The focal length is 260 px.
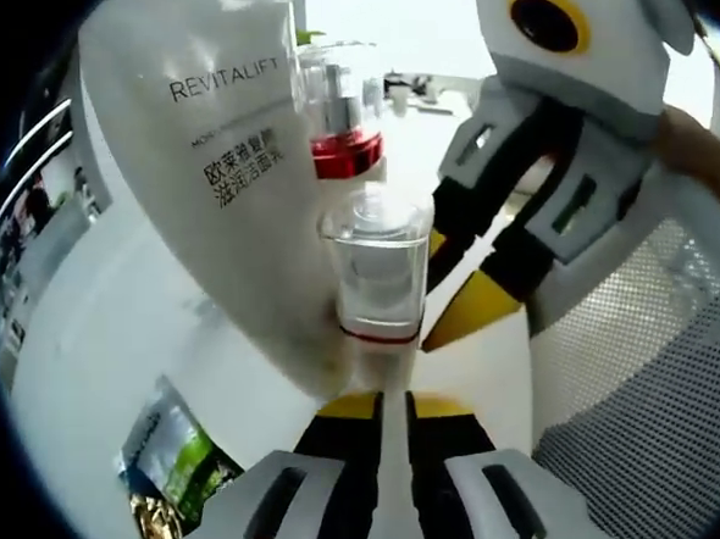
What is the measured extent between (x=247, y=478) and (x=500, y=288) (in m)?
0.10

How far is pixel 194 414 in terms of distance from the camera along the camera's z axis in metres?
0.14

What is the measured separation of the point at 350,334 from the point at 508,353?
0.420ft

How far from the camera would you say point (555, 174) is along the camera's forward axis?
7.2 centimetres

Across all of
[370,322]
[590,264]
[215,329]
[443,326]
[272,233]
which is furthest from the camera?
[215,329]

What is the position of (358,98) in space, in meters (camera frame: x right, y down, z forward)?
(-0.002, -0.063, 0.080)

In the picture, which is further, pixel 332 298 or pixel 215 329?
pixel 215 329

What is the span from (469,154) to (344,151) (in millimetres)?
54

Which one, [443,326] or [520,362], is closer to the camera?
[443,326]

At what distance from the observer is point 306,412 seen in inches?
5.46

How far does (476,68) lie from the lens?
132.2cm

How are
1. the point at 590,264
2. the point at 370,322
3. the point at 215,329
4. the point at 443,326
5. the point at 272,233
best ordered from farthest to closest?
the point at 215,329
the point at 590,264
the point at 443,326
the point at 370,322
the point at 272,233

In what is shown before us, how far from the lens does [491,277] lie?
0.09 m

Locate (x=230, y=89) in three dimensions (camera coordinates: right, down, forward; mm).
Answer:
(-26, -34, 36)

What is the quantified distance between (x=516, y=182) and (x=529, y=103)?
0.04 metres

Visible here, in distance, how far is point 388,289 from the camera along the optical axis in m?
0.07

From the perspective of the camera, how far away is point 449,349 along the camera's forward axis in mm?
159

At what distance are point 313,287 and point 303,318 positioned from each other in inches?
0.40

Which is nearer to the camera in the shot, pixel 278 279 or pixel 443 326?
pixel 278 279

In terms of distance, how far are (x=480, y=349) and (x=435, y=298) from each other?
5.3 cm

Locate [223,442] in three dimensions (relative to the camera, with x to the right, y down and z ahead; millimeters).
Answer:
(-92, 108, 122)

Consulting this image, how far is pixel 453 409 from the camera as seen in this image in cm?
8.2

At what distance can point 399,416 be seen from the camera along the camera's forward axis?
0.434 feet
